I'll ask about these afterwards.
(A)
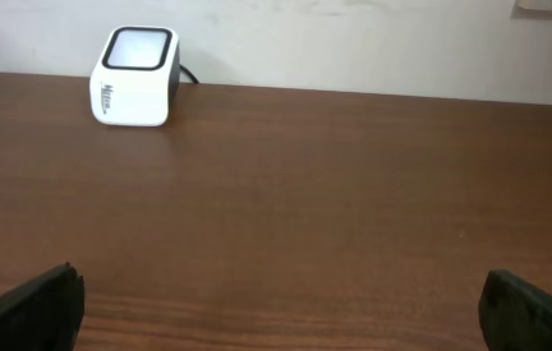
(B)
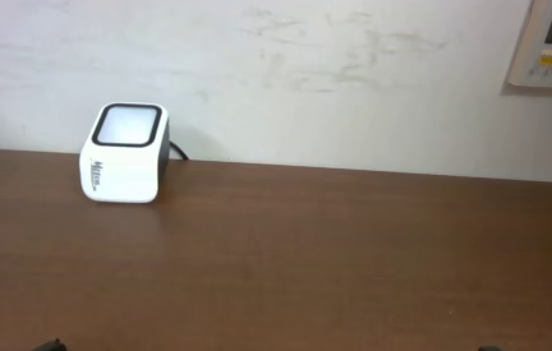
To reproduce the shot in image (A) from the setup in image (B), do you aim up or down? down
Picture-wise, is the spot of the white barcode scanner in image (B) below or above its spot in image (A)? below
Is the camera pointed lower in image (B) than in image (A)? no
